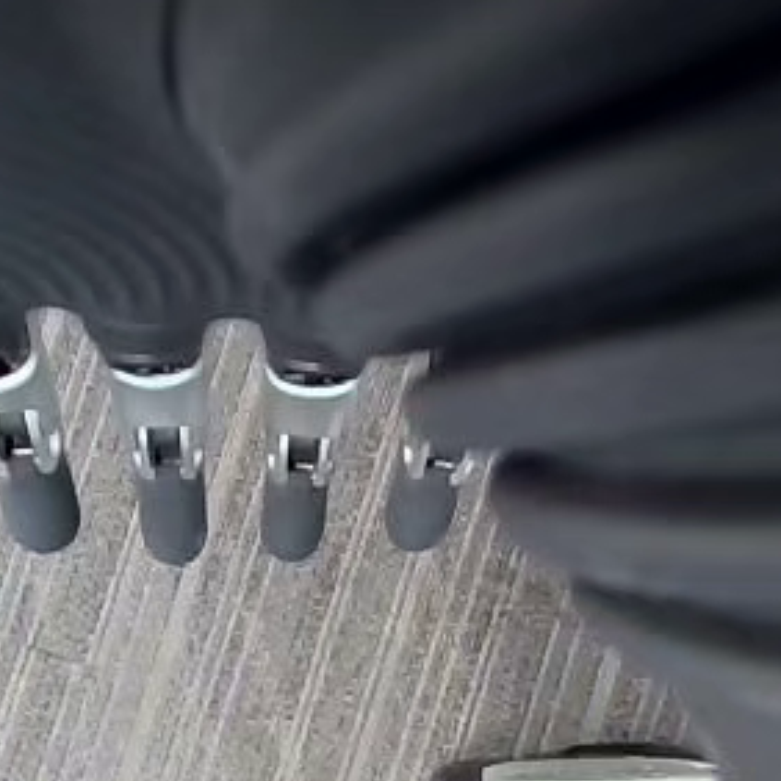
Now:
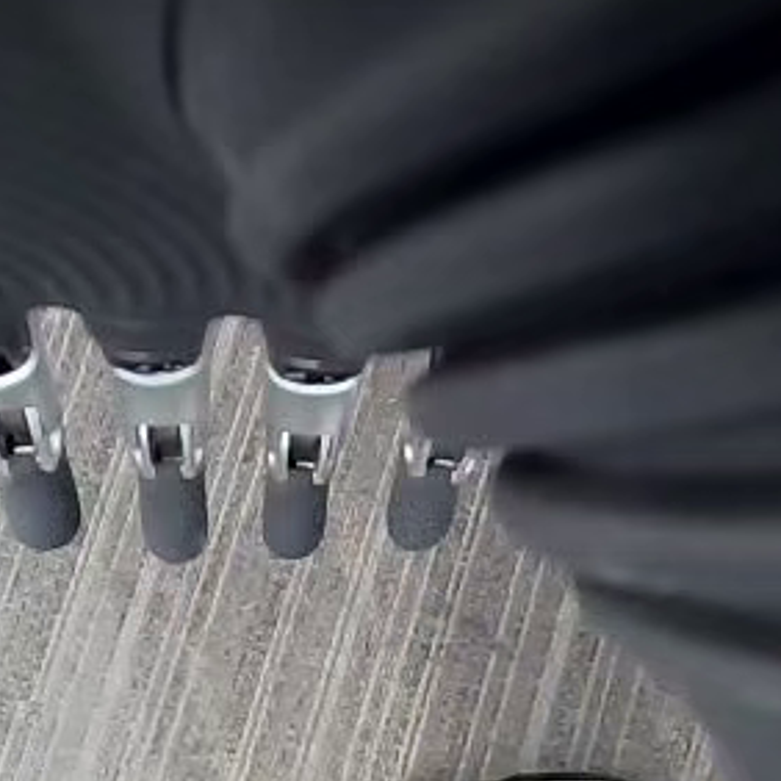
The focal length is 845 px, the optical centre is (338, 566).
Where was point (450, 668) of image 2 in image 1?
[512, 636]
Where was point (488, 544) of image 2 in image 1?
hidden
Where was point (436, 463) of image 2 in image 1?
on the gripper
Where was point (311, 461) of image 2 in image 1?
on the gripper
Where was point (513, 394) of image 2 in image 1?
on the gripper
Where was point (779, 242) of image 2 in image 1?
on the gripper
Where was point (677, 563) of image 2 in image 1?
on the gripper
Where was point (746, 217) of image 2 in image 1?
on the gripper
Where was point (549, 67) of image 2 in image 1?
on the gripper
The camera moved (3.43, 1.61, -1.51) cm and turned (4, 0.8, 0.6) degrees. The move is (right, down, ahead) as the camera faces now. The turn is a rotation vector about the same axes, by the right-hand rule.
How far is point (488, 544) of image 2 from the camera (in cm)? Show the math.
In image 1: hidden, so can't triangulate
Depth ~ 59.7 cm
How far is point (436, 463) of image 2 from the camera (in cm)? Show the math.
In image 1: it moves with the camera, so can't triangulate
Depth ~ 21.4 cm
